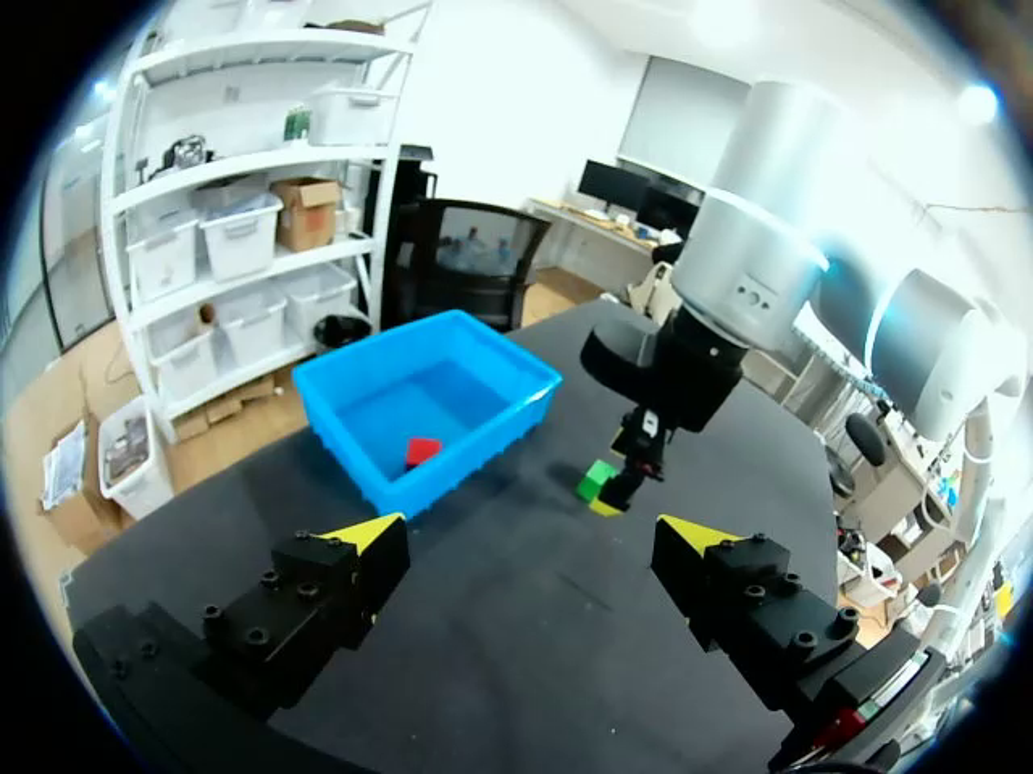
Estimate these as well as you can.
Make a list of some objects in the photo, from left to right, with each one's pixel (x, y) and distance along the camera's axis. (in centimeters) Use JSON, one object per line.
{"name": "white plastic storage box", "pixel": [250, 318], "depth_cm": 92.9}
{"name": "brown cardboard box", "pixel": [305, 221], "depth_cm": 90.9}
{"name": "white plastic storage box", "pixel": [313, 294], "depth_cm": 114.0}
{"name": "red cube", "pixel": [420, 450], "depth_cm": 28.9}
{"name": "blue plastic bin", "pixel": [451, 378], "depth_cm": 42.2}
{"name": "black mesh chair", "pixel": [475, 258], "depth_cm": 112.3}
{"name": "white desk", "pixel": [607, 255], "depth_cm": 301.2}
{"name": "black computer monitor", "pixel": [609, 184], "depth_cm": 269.0}
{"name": "black computer monitor", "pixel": [659, 210], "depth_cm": 256.3}

